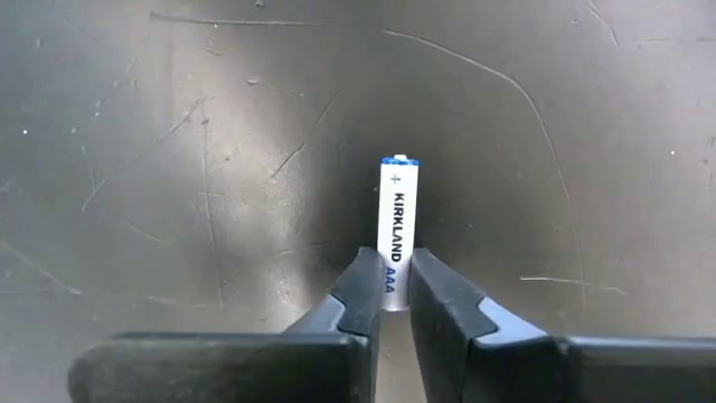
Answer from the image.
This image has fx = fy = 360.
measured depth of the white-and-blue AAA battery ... 9.8 centimeters
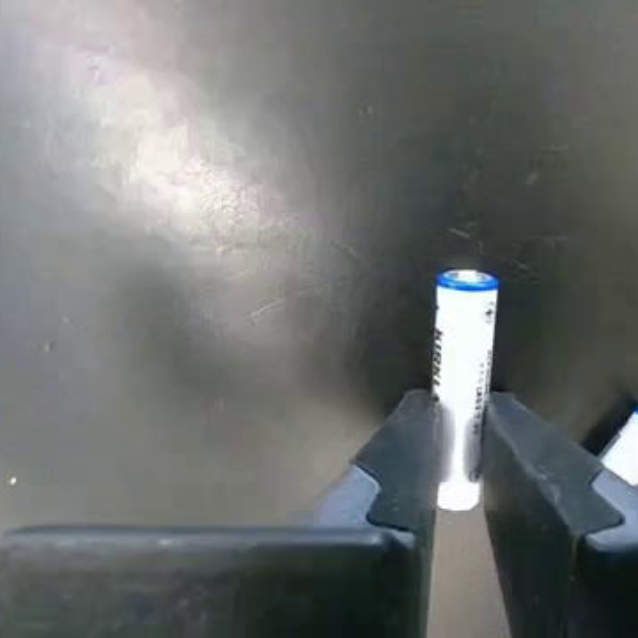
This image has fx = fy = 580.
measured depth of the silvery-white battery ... 9.7 centimeters
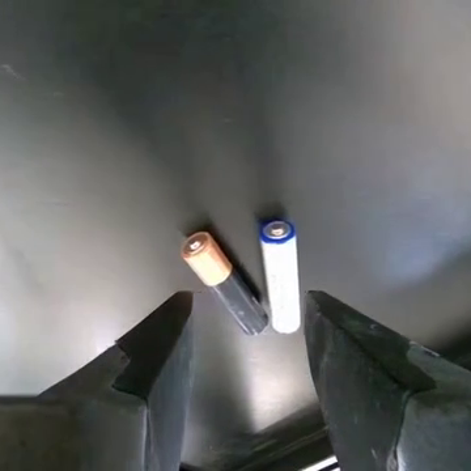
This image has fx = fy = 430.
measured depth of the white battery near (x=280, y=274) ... 12.8 centimeters
